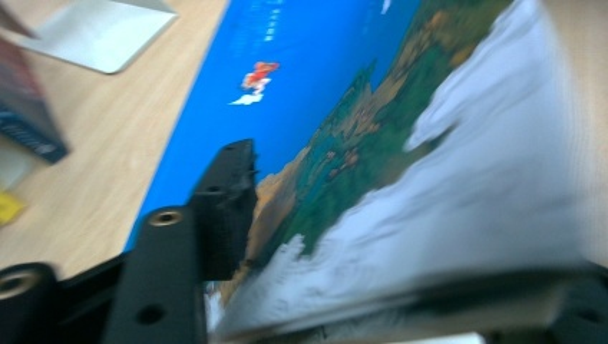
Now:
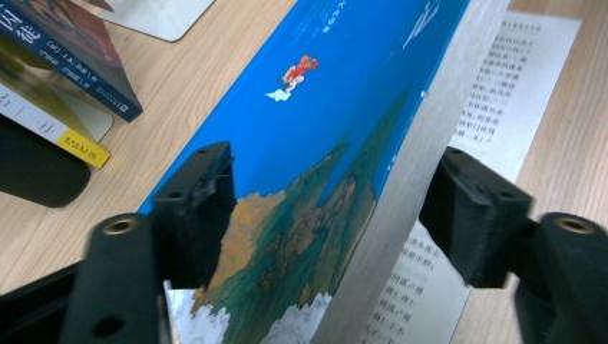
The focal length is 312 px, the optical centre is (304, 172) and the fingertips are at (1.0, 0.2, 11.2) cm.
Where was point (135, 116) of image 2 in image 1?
[61, 158]
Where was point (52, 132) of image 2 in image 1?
out of view
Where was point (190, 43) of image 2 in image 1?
[131, 76]
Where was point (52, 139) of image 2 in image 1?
out of view
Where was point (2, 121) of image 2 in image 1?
out of view
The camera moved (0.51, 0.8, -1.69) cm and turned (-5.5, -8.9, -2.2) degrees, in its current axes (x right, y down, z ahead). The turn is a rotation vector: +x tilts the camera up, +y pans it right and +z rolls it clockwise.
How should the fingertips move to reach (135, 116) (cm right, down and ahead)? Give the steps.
Match in image 1: (61, 158)
Lens distortion: small
Corrected for the turn = (61, 158) rotated by (5.5, 8.9, 2.2) degrees = (130, 123)
Shift in y = 123 - 116 = 7 px, too small to triangulate
Estimated depth ≈ 25.4 cm
Right of the camera = (x - centre x) · depth / focal length = (135 - 304) · 25.4 / 312 = -13.8 cm
Down from the camera = (y - centre y) · depth / focal length = (116 - 172) · 25.4 / 312 = -4.6 cm
Offset = (right, down, depth) - fingertips = (-13.8, -4.6, 25.4) - (1.0, 0.2, 11.2) = (-14.8, -4.8, 14.2) cm
Would closing now pinch that exact spot? no
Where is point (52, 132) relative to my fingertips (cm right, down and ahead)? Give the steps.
Match in image 1: out of view, so can't triangulate
Estimated depth ≈ 20.1 cm
Right of the camera ≈ -16.4 cm
Down from the camera ≈ -2.6 cm
Offset = (right, down, depth) - fingertips = (-16.4, -2.6, 20.1) - (1.0, 0.2, 11.2) = (-17.4, -2.8, 8.9) cm
Would closing now pinch that exact spot? no
